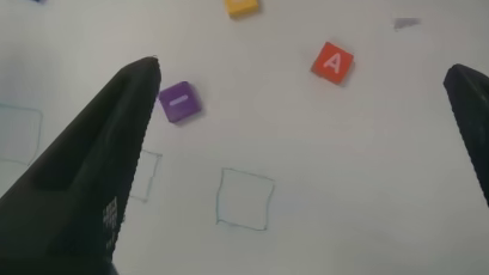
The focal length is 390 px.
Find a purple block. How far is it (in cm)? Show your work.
Position in the image: (177, 98)
Endpoints: (171, 86), (186, 116)
Span in the image = √((186 - 171)² + (116 - 86)²) = 34 px
Real span ≈ 3.1 cm
Depth = focal length × real span / span in the image = 390 × 3.1 / 34 = 35.6 cm
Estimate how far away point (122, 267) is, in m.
0.34
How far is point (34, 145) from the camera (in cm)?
35.8
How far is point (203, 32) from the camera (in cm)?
38.1
